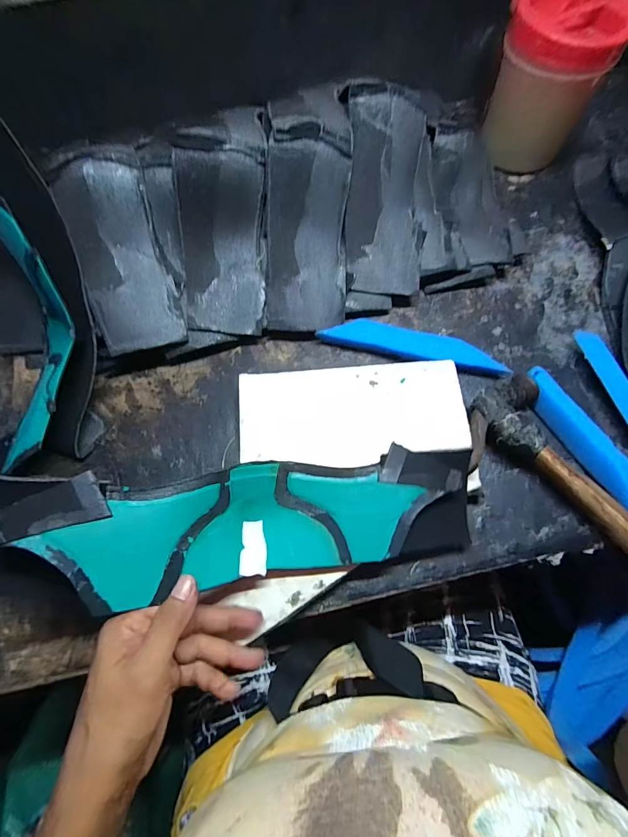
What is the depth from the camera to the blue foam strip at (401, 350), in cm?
40.3
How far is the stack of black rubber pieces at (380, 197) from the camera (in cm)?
39.7
